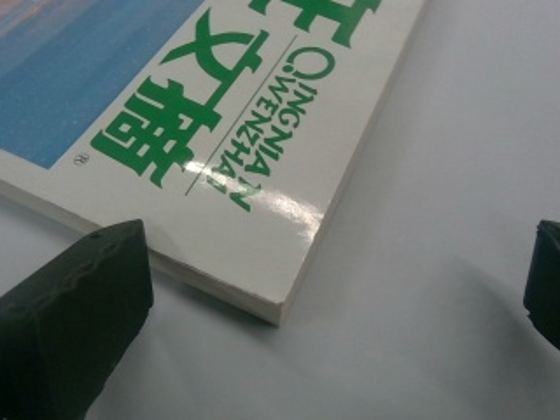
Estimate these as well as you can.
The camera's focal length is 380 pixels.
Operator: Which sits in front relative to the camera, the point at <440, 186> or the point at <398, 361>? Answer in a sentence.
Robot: That would be the point at <398, 361>.
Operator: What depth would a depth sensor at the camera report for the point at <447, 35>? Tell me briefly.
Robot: Estimated at 0.150 m.
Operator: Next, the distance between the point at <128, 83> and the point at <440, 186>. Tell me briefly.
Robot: Somewhere around 0.097 m.
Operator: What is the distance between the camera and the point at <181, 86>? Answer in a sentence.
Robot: It's about 0.107 m away.
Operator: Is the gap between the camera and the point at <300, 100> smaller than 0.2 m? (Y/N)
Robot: Y
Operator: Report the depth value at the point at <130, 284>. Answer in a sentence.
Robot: The point at <130, 284> sits about 0.077 m away.
